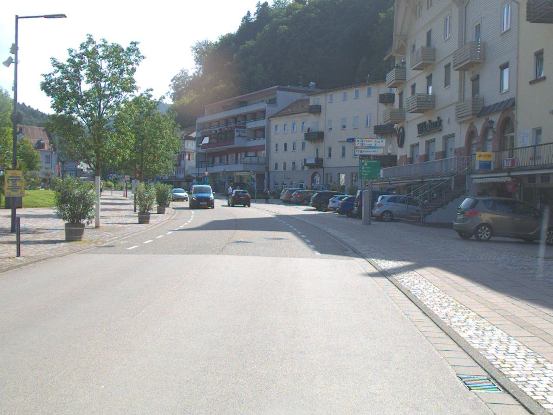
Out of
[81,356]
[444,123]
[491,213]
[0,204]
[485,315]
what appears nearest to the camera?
[81,356]

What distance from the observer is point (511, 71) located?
34.1 metres

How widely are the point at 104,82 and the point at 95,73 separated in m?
0.55

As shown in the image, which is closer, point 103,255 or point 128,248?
point 103,255

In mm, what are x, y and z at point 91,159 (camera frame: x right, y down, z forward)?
(-7640, -1882, 26130)

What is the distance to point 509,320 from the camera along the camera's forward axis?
8.11m

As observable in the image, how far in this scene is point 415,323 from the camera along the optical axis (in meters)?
7.90

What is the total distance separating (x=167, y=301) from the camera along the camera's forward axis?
898 centimetres

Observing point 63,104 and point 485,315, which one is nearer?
point 485,315

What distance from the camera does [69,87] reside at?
24946 mm

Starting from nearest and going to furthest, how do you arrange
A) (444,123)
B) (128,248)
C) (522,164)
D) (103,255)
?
(103,255)
(128,248)
(522,164)
(444,123)

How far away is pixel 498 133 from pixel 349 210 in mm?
11068

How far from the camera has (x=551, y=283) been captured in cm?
1135

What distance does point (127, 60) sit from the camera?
2571 centimetres

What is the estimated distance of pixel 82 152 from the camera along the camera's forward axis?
24.8 metres

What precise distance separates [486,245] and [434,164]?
1999cm

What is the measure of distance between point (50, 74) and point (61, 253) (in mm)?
10711

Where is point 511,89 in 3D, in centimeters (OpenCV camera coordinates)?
(1303, -623, 3401)

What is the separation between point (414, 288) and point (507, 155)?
19.9 m

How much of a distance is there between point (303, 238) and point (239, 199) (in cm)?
3709

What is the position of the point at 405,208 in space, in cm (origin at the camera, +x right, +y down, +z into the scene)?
(758, 4, 3646)

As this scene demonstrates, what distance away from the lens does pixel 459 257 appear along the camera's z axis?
630 inches

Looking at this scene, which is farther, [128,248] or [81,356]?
[128,248]
